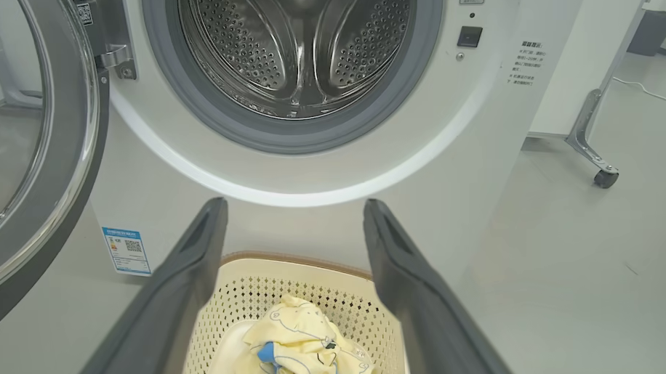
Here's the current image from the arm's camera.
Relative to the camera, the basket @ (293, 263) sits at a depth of 54.1 centimeters.
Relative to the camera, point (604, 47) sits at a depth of 102.2 centimeters.
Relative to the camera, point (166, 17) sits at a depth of 36.4 centimeters.
